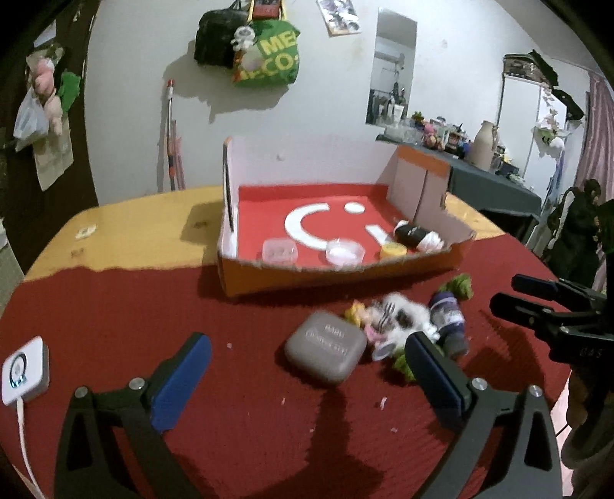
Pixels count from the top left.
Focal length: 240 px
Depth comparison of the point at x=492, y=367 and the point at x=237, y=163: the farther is the point at x=237, y=163.
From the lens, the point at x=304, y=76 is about 96.8 centimetres away.
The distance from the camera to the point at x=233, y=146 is 29.4 centimetres.
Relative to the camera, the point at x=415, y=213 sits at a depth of 33.8 centimetres.
